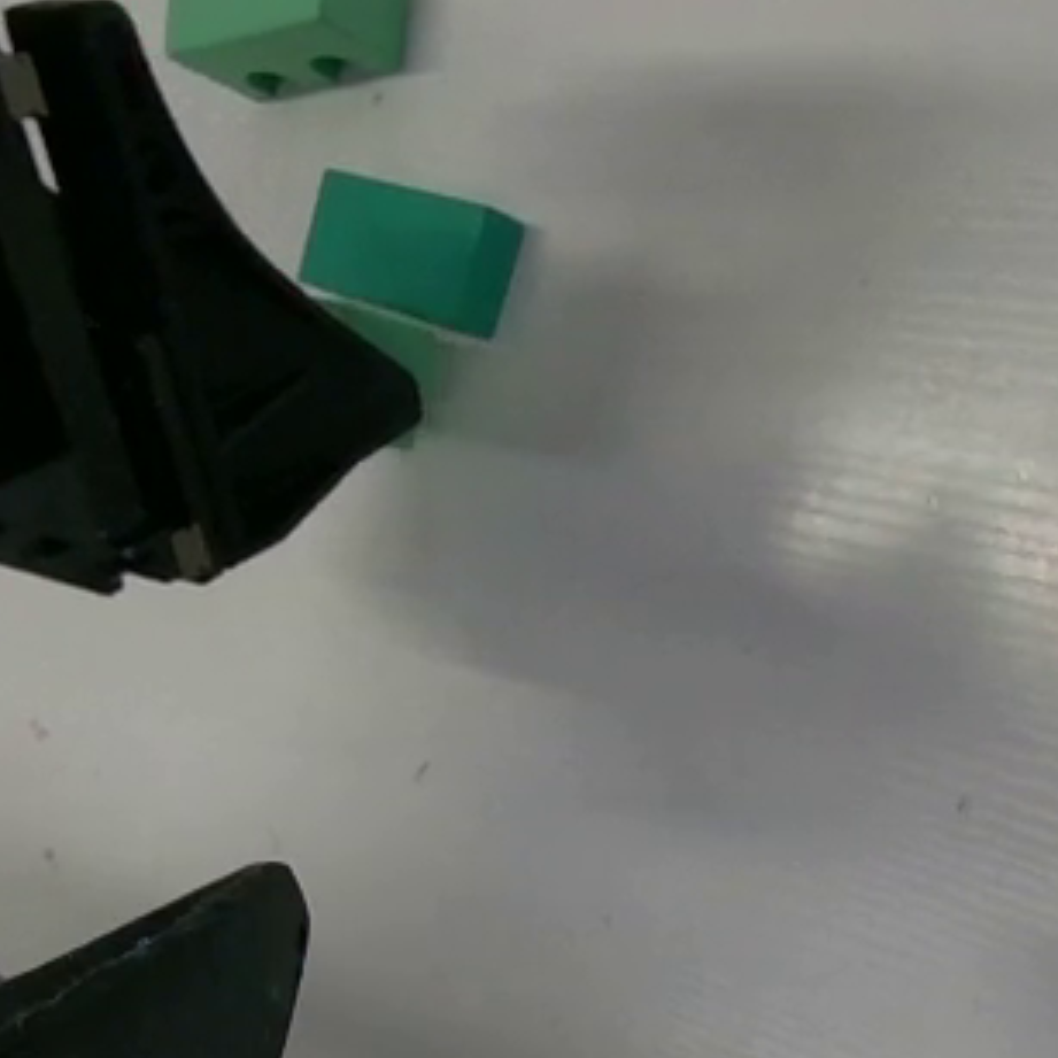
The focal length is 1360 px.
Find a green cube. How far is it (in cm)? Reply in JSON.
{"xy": [432, 256], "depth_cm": 32.8}
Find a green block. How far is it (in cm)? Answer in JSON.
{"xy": [284, 5], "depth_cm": 33.4}
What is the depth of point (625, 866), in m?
0.317
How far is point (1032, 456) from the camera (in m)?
0.268
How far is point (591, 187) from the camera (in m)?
0.323
